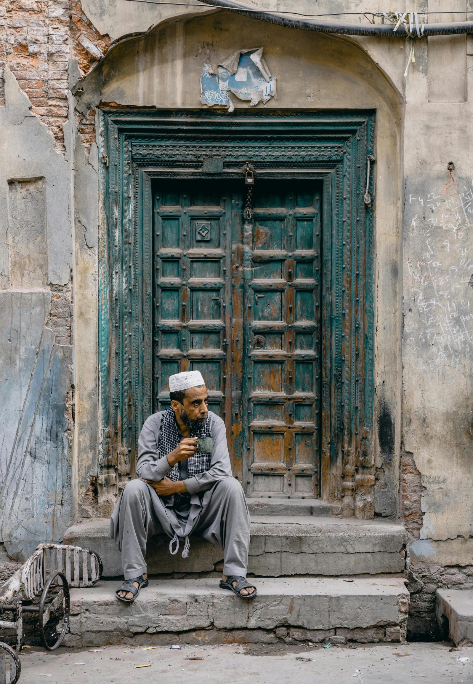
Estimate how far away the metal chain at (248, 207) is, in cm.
514.5
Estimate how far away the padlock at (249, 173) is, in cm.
500.4
